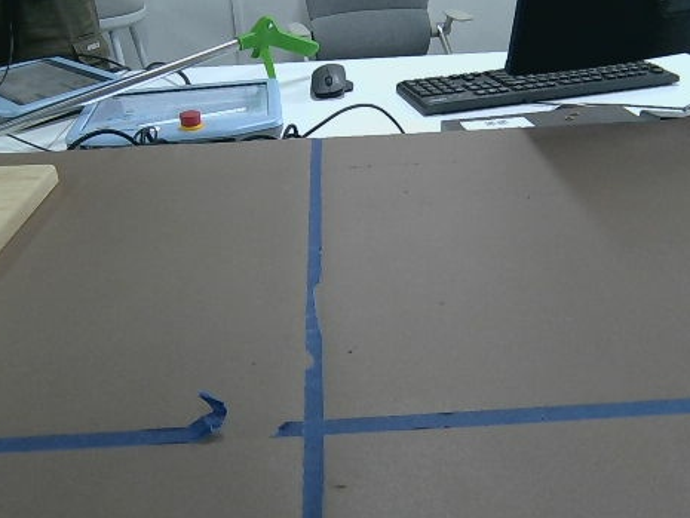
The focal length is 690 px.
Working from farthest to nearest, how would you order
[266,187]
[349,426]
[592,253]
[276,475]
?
1. [266,187]
2. [592,253]
3. [349,426]
4. [276,475]

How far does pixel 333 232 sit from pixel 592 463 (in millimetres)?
260

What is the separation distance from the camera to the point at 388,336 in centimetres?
40.7

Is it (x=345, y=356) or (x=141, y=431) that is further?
(x=345, y=356)

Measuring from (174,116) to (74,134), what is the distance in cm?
14.0

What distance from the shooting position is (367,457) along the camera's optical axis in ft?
1.08

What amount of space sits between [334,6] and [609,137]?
1798 mm

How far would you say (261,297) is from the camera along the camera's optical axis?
447mm

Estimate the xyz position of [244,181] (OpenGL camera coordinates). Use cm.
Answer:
(-8.9, 6.8, -60.5)

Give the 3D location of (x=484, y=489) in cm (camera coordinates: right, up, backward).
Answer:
(6.2, -10.2, -31.0)

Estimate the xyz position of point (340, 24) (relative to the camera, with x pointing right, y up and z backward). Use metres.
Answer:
(-0.015, 0.781, -2.256)

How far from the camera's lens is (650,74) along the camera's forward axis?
3.668 feet

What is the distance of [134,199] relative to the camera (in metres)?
0.58

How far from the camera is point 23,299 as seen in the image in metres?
0.45

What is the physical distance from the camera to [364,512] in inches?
11.87

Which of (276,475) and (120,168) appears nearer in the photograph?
(276,475)

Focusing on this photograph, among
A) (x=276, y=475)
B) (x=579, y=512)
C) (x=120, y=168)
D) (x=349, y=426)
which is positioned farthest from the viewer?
(x=120, y=168)

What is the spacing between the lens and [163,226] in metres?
0.54

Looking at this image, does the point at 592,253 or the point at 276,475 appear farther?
the point at 592,253

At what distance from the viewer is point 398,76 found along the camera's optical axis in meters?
1.22

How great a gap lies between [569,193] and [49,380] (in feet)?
1.34

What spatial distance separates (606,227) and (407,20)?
1.94 meters

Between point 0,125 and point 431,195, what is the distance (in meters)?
0.68
